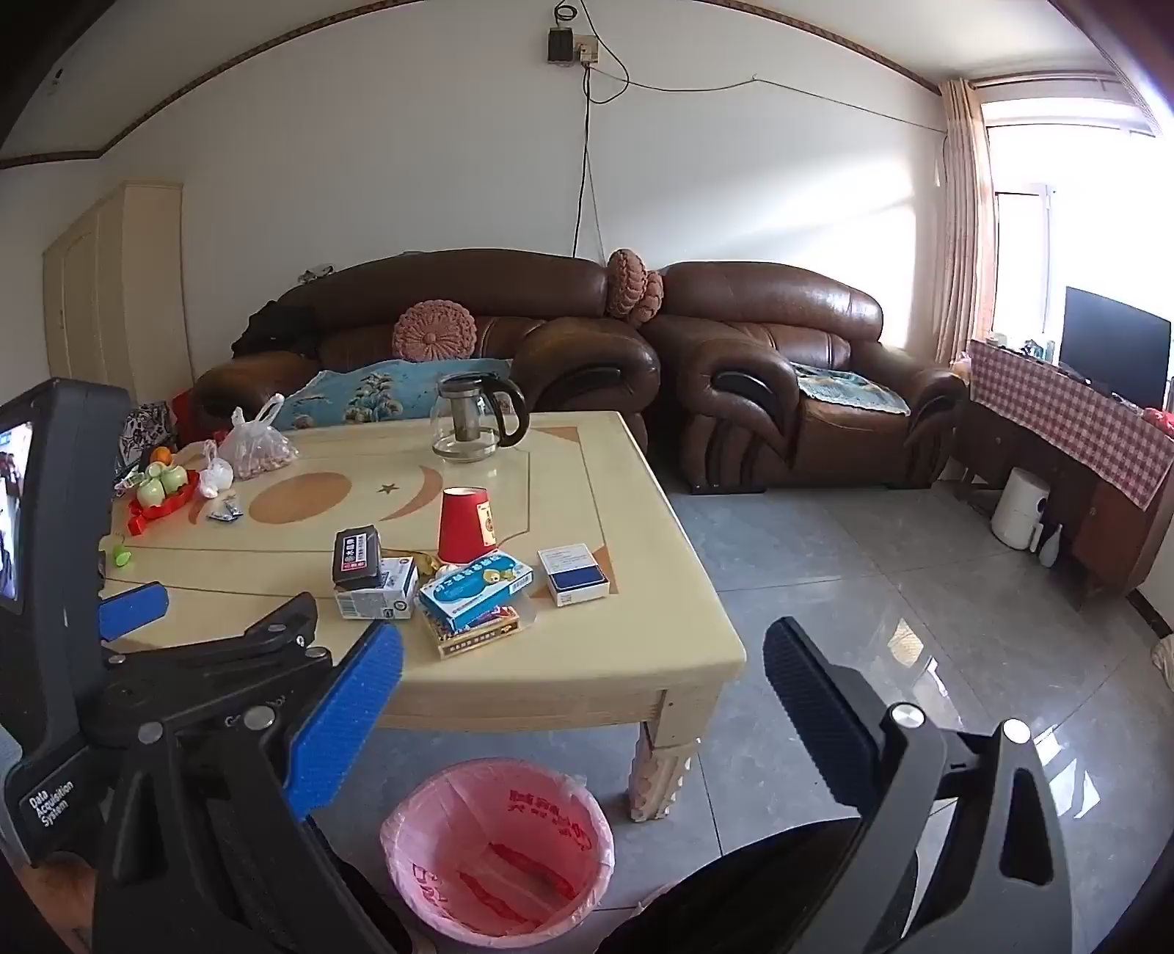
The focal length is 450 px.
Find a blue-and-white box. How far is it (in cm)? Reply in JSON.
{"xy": [483, 584], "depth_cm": 45.2}
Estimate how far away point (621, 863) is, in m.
0.561
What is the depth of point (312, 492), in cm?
71.9
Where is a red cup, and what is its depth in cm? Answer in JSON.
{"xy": [467, 521], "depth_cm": 50.8}
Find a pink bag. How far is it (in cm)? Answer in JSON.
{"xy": [499, 853], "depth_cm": 56.3}
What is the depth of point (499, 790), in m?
0.508
